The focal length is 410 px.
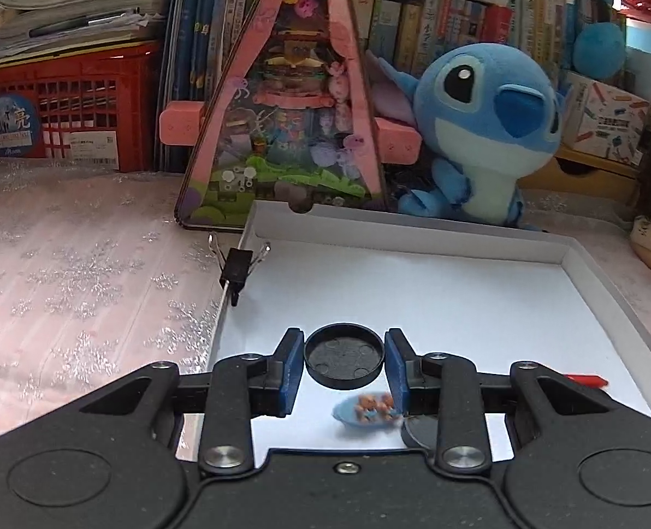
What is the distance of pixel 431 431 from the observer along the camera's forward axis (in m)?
0.20

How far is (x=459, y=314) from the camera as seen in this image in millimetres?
284

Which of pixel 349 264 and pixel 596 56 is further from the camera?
pixel 596 56

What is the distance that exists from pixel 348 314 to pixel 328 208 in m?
0.10

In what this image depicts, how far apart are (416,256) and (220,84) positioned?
0.21 metres

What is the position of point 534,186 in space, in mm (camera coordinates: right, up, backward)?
(252, 92, -439)

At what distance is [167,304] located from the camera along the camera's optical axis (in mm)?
253

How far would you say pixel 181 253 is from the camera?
0.30m

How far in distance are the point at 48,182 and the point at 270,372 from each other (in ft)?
1.24

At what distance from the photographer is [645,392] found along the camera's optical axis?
223 millimetres

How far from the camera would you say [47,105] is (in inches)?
13.33

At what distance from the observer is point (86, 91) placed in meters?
0.34

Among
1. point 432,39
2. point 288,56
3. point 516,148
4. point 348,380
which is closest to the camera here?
point 348,380

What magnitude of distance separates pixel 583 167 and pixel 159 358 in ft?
1.68

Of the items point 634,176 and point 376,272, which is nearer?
point 376,272

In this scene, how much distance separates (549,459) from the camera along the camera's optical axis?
2.14 inches

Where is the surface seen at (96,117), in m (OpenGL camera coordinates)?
(-0.240, 0.148, -0.356)

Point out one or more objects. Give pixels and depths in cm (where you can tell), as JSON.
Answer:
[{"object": "binder clip", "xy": [236, 268], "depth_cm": 24.0}, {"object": "round black lid", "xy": [345, 356], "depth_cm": 15.9}, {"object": "white tray", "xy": [617, 301], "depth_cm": 27.4}, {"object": "red crayon", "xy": [586, 380]}]
